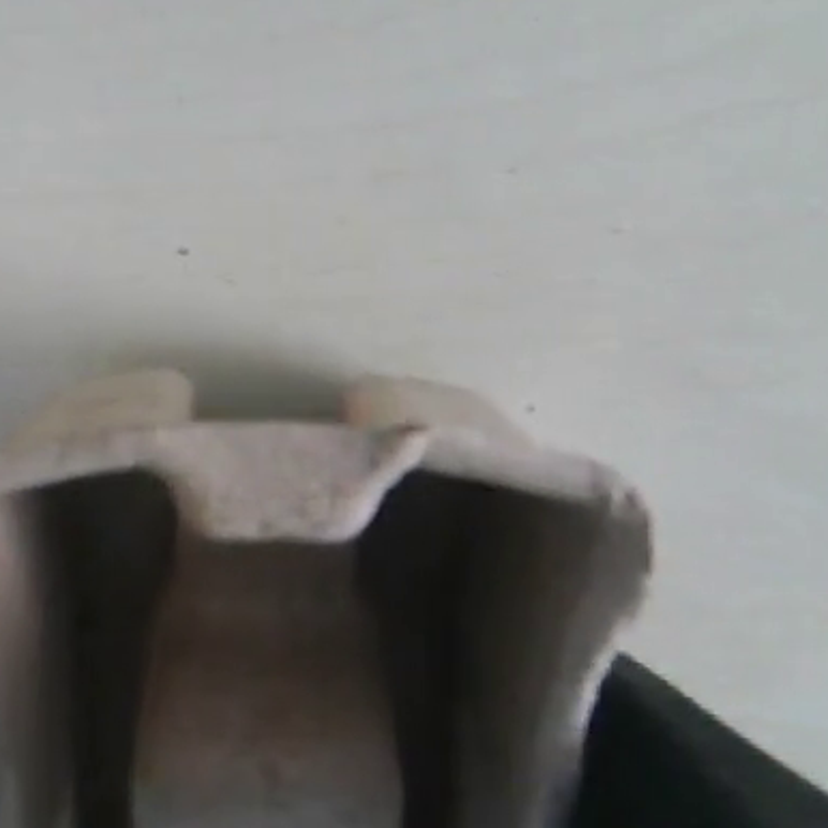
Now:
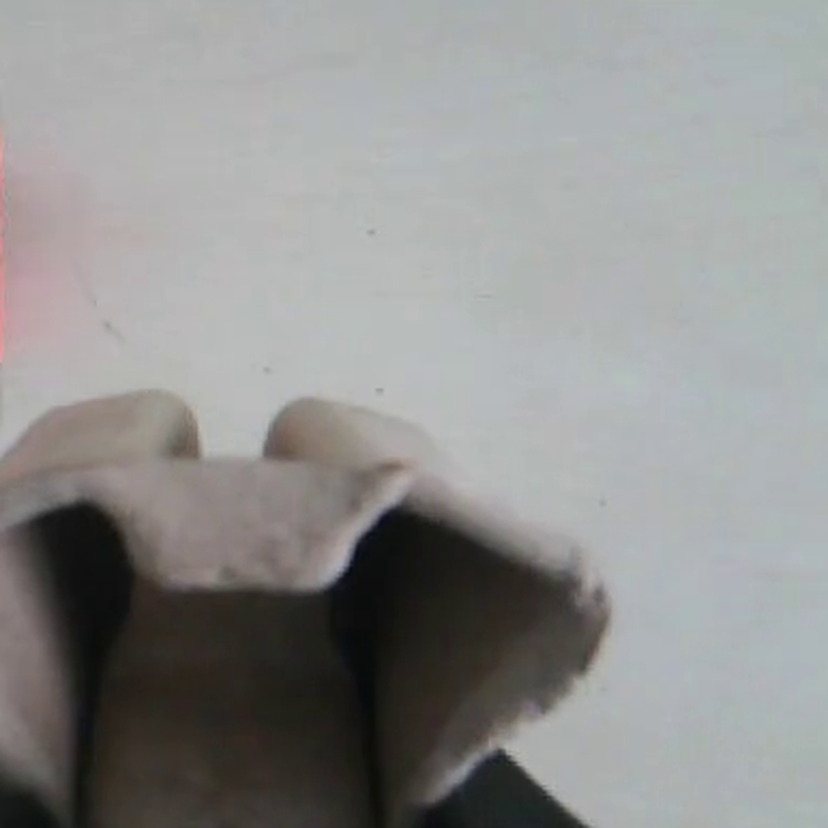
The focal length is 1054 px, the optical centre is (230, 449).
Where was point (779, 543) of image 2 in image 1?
[821, 697]
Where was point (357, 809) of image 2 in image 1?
on the gripper
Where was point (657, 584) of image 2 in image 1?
hidden
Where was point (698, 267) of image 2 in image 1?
[732, 299]
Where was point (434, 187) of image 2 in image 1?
[283, 175]
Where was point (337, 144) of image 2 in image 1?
[104, 99]
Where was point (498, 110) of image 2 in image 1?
[393, 30]
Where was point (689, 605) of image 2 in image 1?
hidden
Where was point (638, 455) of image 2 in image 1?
hidden
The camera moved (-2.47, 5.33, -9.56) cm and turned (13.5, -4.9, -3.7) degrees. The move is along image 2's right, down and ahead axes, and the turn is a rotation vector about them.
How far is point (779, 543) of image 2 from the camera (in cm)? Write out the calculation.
Match in image 1: (821, 697)
Lens distortion: small
With the camera's turn undone = (821, 697) rotated by (-13.5, 4.9, 3.7) degrees = (984, 1053)
Disparity in y = 1053 − 543 = 510 px
Pixels from centre = 1053 − 449 = 604 px
Depth = (focal length × move down − pixels from centre × move ahead) / disparity = (1054 × 5.33 − 604 × (-9.56)) / 510 = (5617.82 − (-5774.24)) / 510 = 11392.06 / 510 = 22.3 cm
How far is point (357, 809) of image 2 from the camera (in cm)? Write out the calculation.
Match in image 1: it moves with the camera, so can't triangulate
Depth by eye ≈ 8.4 cm
